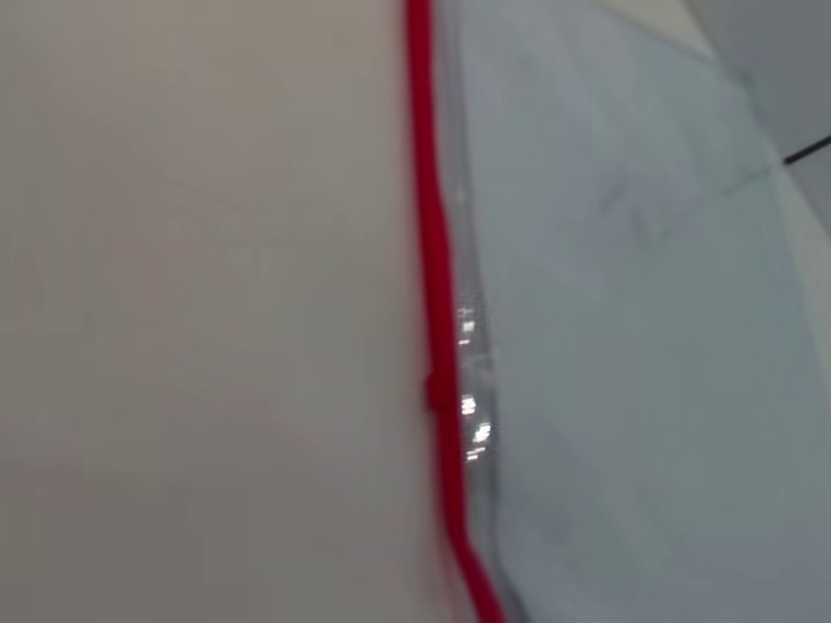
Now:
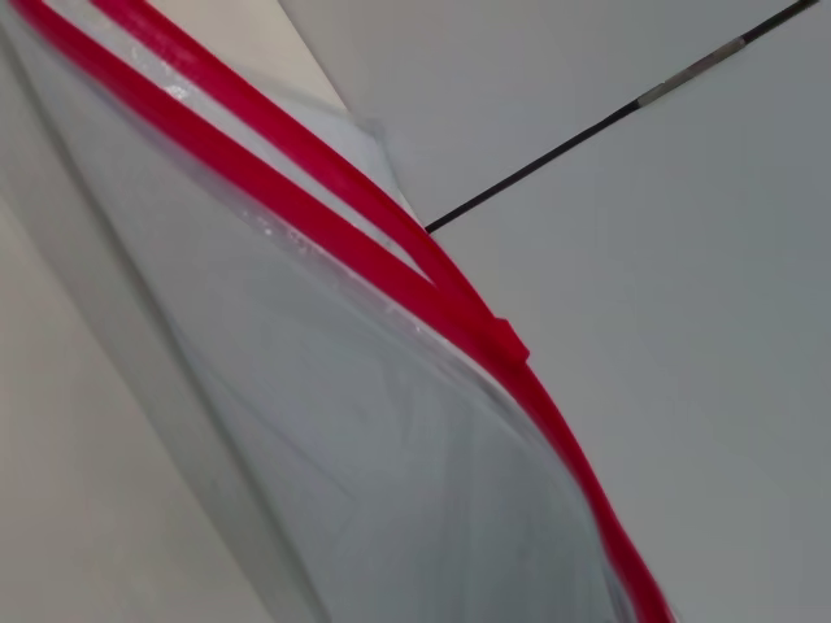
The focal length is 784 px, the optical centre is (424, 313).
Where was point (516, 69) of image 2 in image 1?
out of view
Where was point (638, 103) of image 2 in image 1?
out of view
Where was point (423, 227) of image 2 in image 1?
[782, 160]
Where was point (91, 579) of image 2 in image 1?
[568, 380]
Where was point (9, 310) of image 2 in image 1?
[515, 201]
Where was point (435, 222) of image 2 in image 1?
[795, 155]
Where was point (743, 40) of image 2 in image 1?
out of view
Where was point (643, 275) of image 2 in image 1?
out of view
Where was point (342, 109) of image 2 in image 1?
[715, 54]
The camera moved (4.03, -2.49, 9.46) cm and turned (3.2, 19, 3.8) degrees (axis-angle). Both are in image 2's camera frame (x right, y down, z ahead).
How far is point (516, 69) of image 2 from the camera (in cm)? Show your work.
Same point in image 1: out of view, so can't triangulate
Depth ≈ 35.0 cm
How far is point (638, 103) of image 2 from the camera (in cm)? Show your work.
Same point in image 1: out of view, so can't triangulate
Depth ≈ 33.3 cm
